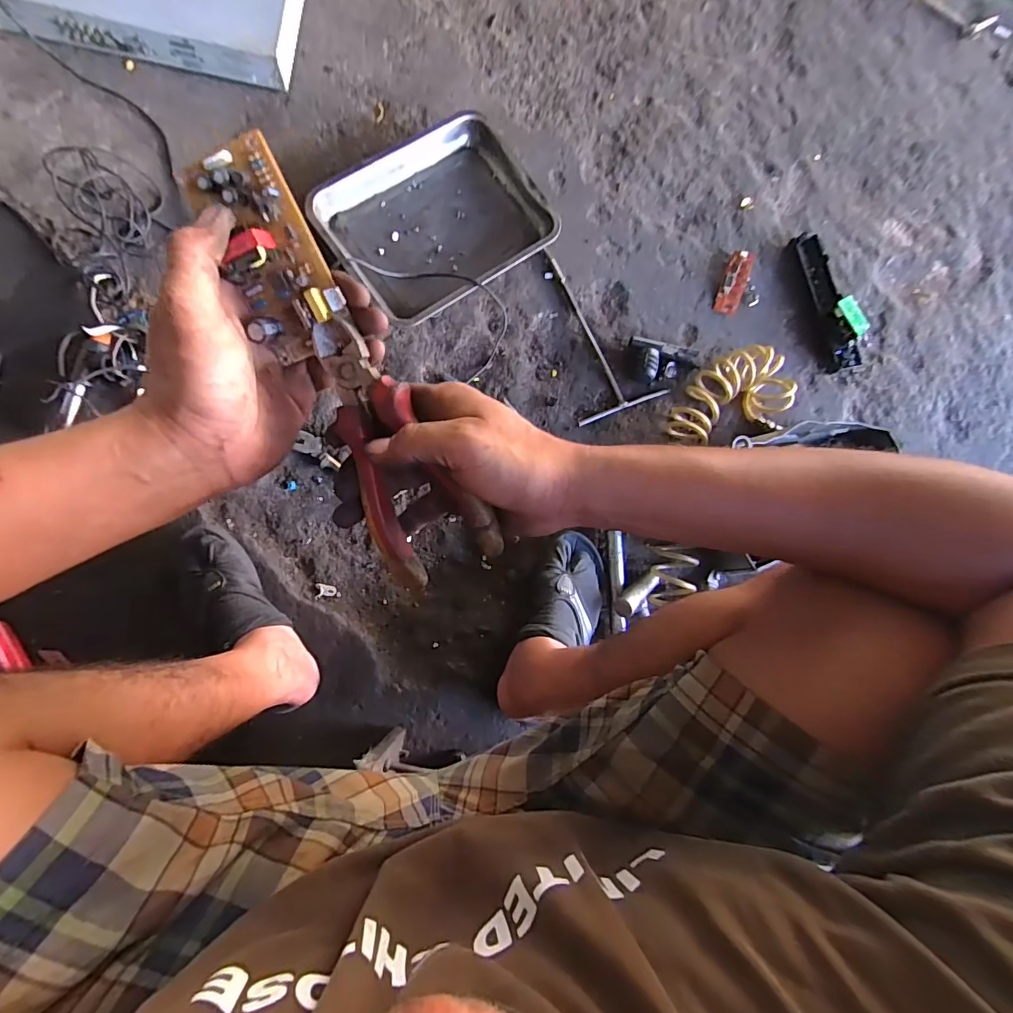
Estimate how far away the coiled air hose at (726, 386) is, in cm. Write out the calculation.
Edges: (665, 420), (797, 389)
Actual size across the line of sight ≈ 23.3 cm
Size in the image = √((797 - 665)² + (420 - 389)²) = 136 px
Focal length ≈ 490 px
Distance from the camera = focal length × actual size / size in the image = 490 × 23.3 / 136 = 83.9 cm
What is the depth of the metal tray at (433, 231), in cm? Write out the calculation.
Edges: (346, 268), (519, 163)
Actual size across the line of sight ≈ 33.7 cm
Size in the image = √((519 - 346)² + (268 - 163)²) = 202 px
Distance from the camera = focal length × actual size / size in the image = 490 × 33.7 / 202 = 81.7 cm
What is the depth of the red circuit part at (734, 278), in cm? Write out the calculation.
Edges: (745, 250), (724, 314)
Actual size across the line of sight ≈ 12.5 cm
Size in the image = √((745 - 724)² + (314 - 250)²) = 67 px
Distance from the camera = focal length × actual size / size in the image = 490 × 12.5 / 67 = 91.4 cm
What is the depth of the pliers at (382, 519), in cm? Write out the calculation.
Edges: (313, 325), (498, 554)
Actual size across the line of sight ≈ 18.7 cm
Size in the image = √((498 - 313)² + (554 - 325)²) = 294 px
Distance from the camera = focal length × actual size / size in the image = 490 × 18.7 / 294 = 31.2 cm
